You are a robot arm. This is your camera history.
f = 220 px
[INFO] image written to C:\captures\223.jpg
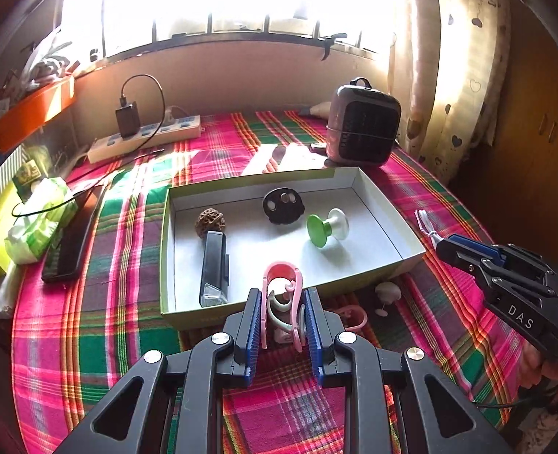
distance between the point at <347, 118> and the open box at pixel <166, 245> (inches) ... 11.2
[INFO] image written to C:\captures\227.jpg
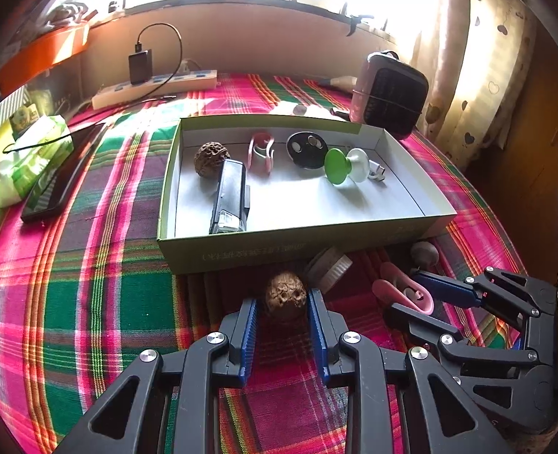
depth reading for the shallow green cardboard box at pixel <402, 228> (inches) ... 5.8
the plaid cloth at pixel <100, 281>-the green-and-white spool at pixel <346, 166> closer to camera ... plaid cloth
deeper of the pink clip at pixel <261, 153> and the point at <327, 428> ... pink clip at pixel <261, 153>
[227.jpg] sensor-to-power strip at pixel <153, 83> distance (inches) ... 11.7
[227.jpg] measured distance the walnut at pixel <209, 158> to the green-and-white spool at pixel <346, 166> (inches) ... 4.4
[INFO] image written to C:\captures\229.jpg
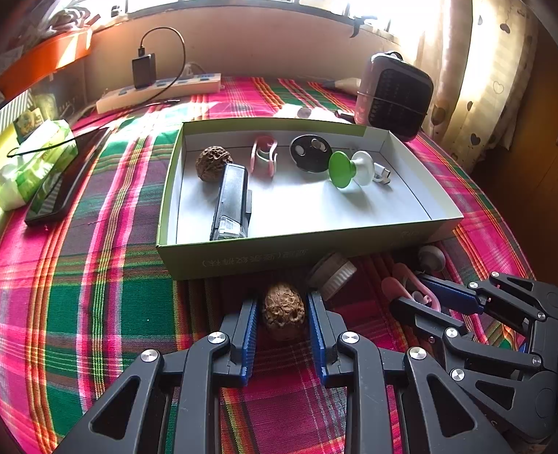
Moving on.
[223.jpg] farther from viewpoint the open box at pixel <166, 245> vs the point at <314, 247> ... point at <314, 247>
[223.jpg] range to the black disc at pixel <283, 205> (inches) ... 9.5
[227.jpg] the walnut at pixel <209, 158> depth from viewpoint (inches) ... 6.4
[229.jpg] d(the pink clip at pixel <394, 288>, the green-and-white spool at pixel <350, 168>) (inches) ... 4.0
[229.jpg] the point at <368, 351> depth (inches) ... 2.6
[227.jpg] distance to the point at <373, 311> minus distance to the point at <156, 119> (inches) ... -4.5
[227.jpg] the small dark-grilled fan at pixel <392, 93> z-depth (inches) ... 10.0
